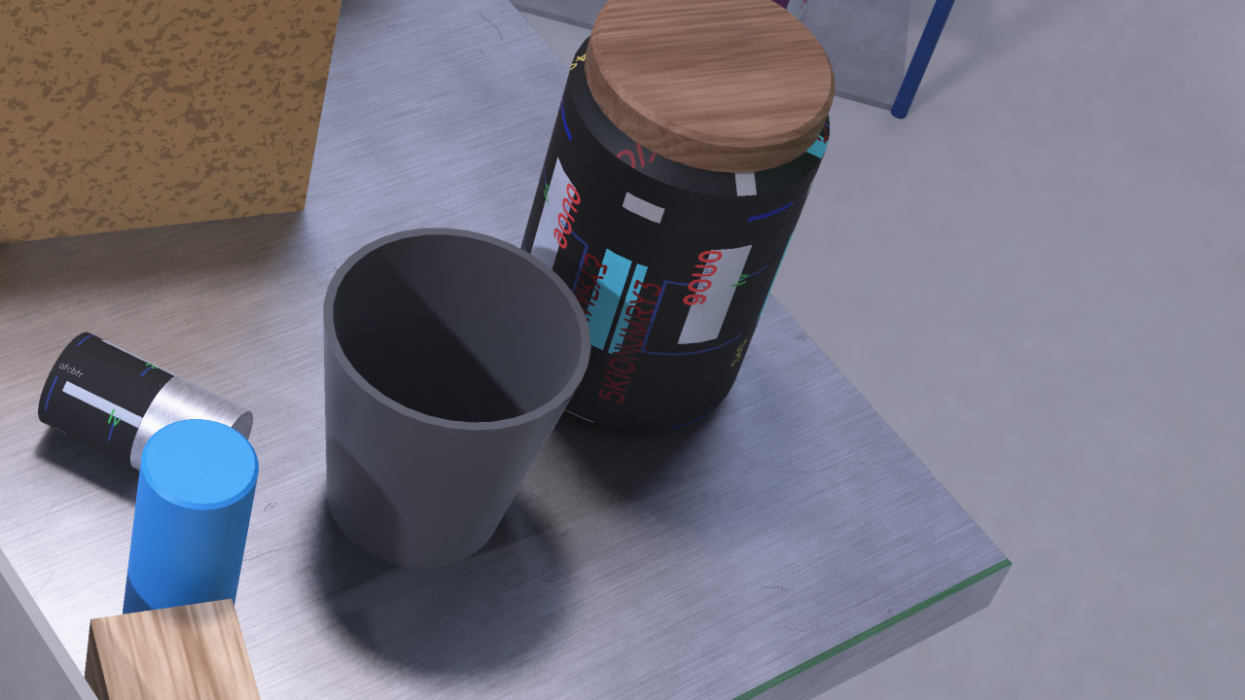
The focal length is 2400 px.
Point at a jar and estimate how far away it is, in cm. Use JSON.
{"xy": [678, 194], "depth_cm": 75.7}
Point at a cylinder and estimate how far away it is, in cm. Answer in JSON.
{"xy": [190, 516], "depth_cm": 68.9}
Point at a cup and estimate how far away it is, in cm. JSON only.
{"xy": [447, 362], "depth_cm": 80.3}
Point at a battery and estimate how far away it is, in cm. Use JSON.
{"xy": [124, 400], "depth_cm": 76.8}
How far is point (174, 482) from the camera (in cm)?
68.9
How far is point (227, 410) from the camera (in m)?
0.772
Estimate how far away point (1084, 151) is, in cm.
222.2
